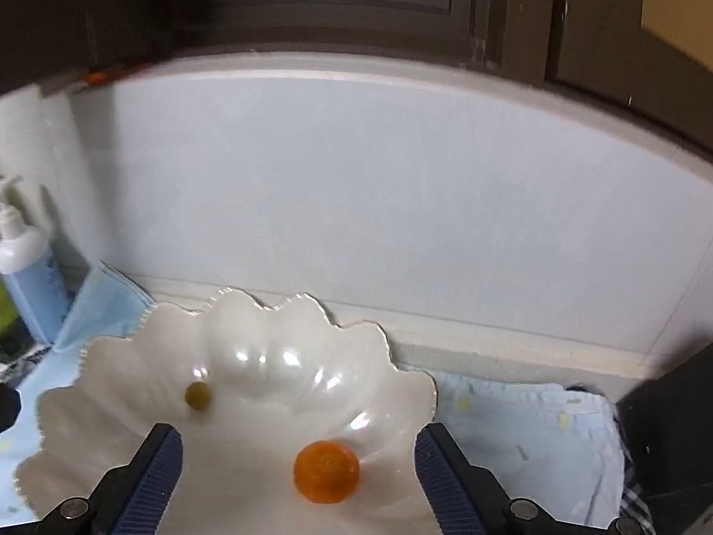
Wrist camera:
If you cut the picture in two and binned the half with the much smaller yellow-green fruit at 198,395, which half, right or left, did you bin? Answer: left
Swinging the camera to the right, is the much smaller yellow-green fruit at 198,395 lost from view later or earlier than the middle of the current shot? Answer: earlier
